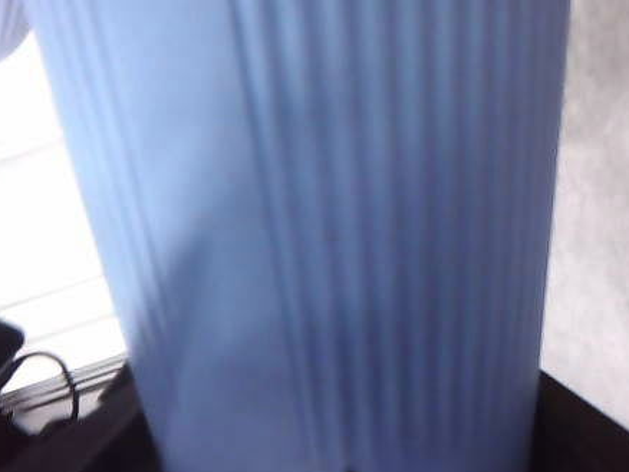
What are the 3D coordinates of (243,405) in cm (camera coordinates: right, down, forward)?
(-0.9, 2.1, 8.0)

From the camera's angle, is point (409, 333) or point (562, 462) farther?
point (562, 462)

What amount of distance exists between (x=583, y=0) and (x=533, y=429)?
9.64 inches

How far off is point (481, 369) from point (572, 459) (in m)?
0.025

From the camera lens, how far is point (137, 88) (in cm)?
6.5

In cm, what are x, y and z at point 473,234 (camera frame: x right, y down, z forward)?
(1.8, 0.0, 7.2)

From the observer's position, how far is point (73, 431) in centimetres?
9.8

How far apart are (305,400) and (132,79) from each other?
4.1 centimetres

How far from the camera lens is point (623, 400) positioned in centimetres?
39.6

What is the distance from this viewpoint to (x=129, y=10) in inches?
2.42

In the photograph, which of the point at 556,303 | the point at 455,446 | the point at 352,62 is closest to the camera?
the point at 352,62

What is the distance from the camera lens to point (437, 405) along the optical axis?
81 millimetres

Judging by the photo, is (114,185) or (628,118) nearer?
(114,185)

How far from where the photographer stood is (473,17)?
6.2 cm

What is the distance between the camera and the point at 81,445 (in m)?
0.093

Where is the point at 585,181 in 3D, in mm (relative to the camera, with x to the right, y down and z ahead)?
(147, -30, 348)

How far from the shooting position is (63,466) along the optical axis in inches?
3.45

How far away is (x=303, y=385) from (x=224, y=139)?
0.031 metres

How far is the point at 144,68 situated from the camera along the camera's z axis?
0.209 feet

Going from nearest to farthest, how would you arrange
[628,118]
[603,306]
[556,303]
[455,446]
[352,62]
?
1. [352,62]
2. [455,446]
3. [628,118]
4. [603,306]
5. [556,303]

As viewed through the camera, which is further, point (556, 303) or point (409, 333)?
point (556, 303)
